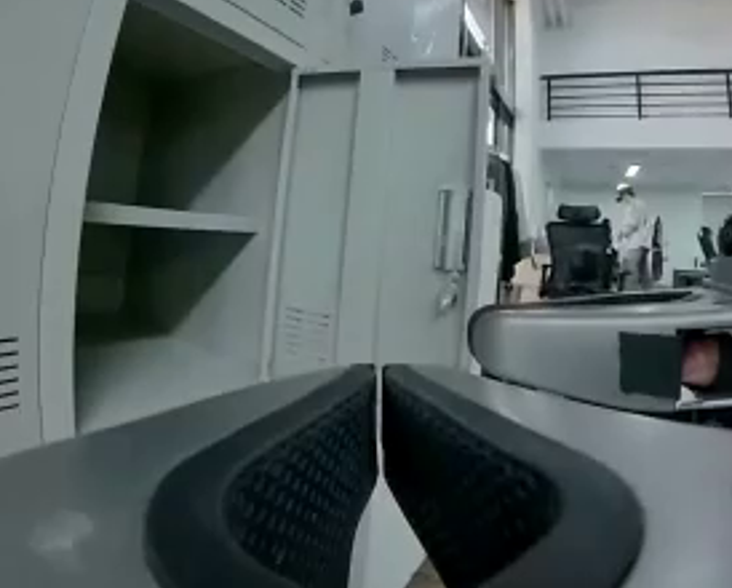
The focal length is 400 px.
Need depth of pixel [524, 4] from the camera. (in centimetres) 482.2 centimetres.
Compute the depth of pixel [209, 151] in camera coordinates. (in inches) Roughly 23.1 inches.
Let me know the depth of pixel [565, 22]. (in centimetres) I'd say 507.3 centimetres.
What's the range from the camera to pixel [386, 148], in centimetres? 44.4 centimetres or so.
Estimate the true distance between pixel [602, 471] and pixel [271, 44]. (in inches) ~20.0 inches
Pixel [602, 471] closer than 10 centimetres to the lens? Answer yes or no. yes
